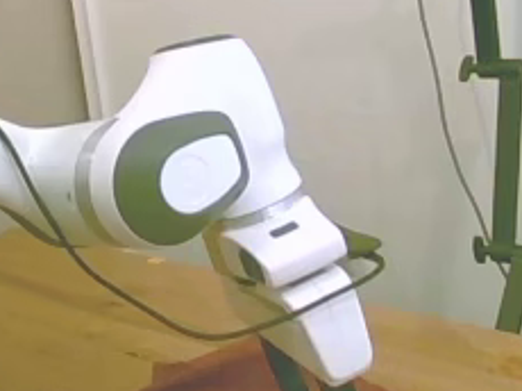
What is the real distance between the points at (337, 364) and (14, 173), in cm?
26.5
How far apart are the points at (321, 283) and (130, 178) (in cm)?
15.6
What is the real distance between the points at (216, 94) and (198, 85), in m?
0.015
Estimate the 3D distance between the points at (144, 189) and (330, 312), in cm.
15.7
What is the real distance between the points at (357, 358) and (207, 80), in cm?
21.7
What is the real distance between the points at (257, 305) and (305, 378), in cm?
9.3
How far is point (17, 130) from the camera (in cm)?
66.4
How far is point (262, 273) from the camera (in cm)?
62.5
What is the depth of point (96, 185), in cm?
59.8
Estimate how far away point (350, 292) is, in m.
0.618
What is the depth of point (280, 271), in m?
0.612
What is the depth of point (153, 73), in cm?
64.1
